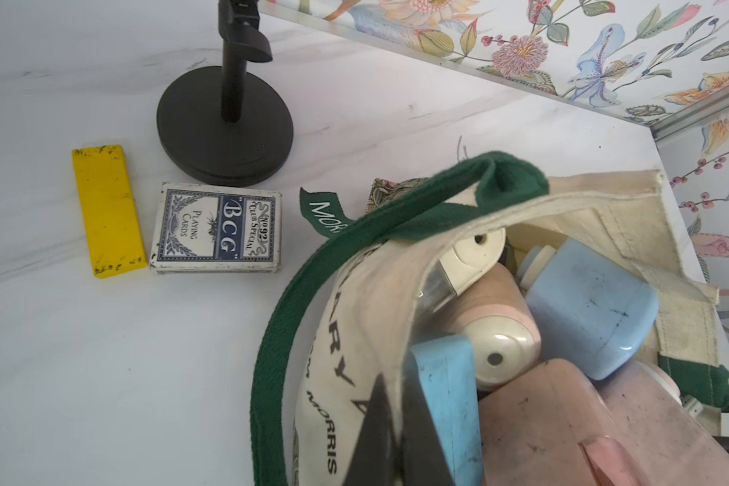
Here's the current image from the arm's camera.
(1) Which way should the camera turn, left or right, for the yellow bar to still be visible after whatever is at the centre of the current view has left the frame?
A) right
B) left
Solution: B
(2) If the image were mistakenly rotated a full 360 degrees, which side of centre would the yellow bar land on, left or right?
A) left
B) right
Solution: A
